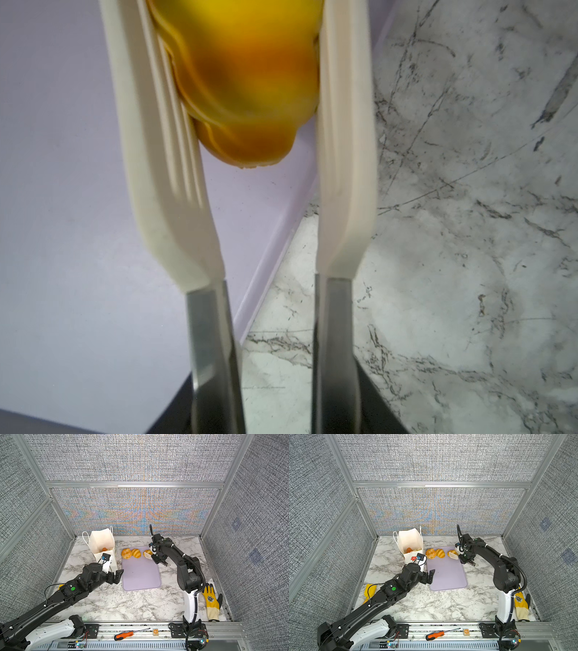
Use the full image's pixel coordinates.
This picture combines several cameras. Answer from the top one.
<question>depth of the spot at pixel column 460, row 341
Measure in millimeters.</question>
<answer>Estimated at 196 mm.</answer>
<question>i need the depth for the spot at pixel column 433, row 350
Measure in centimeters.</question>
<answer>The camera is 19.6 cm from the spot at pixel column 433, row 350.</answer>
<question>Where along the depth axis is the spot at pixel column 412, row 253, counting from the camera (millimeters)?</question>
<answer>170 mm, roughly.</answer>
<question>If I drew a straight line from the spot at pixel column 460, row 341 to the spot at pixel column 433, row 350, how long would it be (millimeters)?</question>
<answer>My estimate is 21 mm.</answer>
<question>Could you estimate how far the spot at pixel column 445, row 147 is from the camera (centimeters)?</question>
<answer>15.3 cm or so.</answer>
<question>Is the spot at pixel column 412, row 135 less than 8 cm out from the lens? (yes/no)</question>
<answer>No.</answer>
